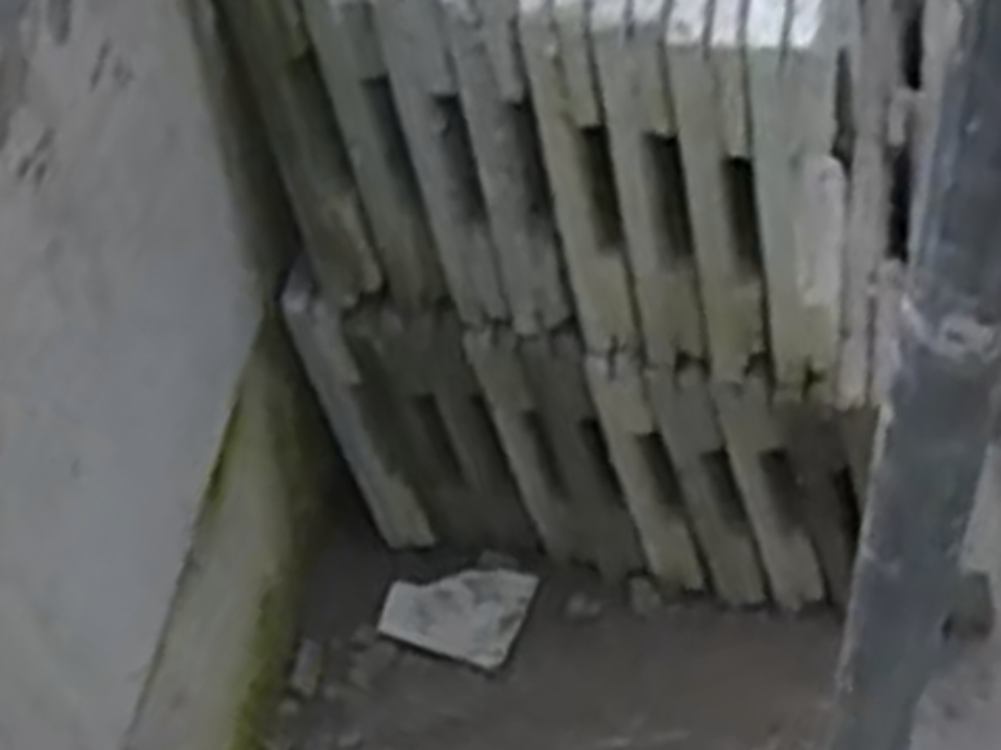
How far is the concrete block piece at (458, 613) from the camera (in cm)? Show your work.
Endpoints: (377, 619), (527, 619)
True span: about 15.5 cm
Span in the image = 527 - 377 = 150 px
Focal length: about 1650 px
Distance = focal length * true span / span in the image = 1650 * 15.5 / 150 = 170.5 cm
